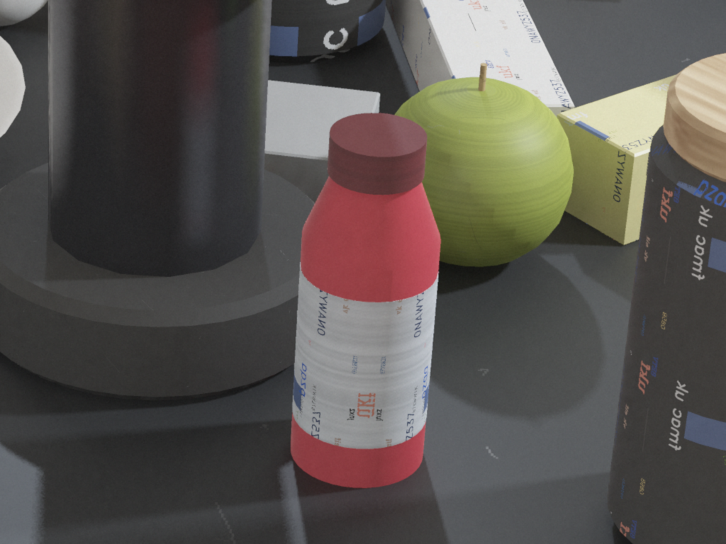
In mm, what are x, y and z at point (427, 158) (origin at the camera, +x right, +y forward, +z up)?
(23, 971, 40)

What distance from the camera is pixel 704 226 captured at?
78.4 centimetres

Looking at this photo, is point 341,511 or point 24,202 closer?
point 341,511

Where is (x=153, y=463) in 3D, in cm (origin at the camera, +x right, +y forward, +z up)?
(-6.7, 88.3, -6.2)

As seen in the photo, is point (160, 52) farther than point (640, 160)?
No

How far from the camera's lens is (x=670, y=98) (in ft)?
2.61

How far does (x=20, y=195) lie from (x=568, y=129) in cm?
21.2

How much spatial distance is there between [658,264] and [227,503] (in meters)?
0.16

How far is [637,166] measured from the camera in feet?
3.32

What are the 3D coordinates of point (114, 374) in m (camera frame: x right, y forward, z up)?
(-0.082, 0.906, -0.034)

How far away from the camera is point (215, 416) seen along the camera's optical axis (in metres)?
0.91

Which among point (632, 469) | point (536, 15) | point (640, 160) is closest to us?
point (632, 469)

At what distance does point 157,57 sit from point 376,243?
0.10m

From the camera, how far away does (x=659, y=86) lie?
1.06 meters

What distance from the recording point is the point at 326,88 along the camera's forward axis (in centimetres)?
107.8

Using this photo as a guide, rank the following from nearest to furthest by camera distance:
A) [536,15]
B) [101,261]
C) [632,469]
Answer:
[632,469] → [101,261] → [536,15]

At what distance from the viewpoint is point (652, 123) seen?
1033 millimetres

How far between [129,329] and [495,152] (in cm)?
15.4

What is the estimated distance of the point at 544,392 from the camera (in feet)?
3.06

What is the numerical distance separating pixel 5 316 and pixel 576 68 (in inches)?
13.31

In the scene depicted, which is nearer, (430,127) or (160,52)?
(160,52)

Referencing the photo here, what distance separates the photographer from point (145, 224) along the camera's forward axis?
2.980 feet

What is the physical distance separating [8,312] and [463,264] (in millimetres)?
173
